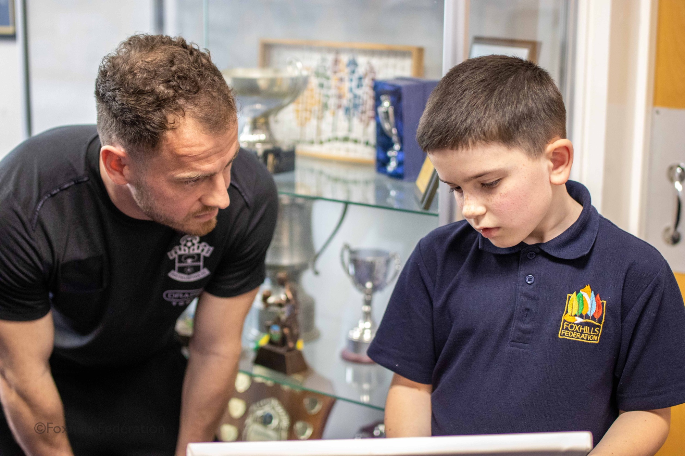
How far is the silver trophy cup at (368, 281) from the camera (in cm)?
153.4
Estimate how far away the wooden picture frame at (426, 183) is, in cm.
126.0
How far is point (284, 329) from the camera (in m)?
1.564
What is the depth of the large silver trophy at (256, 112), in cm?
163.8
